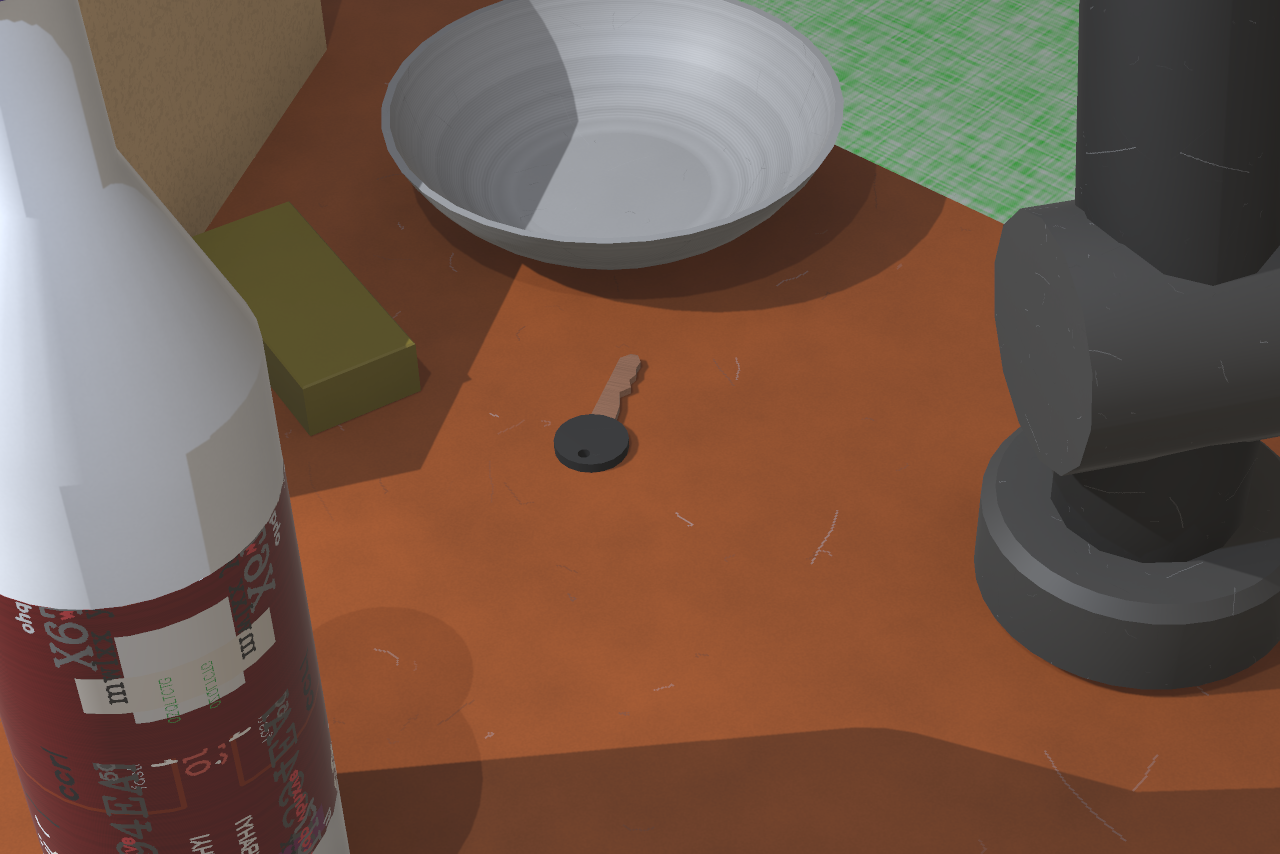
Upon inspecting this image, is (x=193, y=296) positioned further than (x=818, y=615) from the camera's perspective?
No

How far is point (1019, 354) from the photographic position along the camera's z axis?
0.642 m

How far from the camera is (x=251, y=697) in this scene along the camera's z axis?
52.6cm

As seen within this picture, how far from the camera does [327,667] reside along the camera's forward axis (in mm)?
677

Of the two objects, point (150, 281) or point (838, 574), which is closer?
point (150, 281)

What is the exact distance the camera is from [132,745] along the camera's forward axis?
1.700ft

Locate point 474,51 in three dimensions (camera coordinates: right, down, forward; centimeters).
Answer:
(-6.2, -14.1, 86.6)

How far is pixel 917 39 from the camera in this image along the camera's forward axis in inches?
94.81

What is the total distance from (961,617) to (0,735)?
0.926ft

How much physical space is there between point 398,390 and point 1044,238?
24.6 cm

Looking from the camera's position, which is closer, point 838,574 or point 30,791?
point 30,791

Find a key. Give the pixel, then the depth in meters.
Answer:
[599,428], 0.747 meters

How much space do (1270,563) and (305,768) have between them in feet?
0.916

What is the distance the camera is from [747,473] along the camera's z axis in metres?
0.735

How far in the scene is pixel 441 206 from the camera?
78.1cm

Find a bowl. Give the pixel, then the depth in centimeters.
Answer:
(612, 125), 87.5 centimeters

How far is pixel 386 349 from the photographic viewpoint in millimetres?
752

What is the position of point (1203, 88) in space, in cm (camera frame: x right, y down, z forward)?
(13.9, -8.3, 56.7)

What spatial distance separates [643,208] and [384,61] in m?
0.149
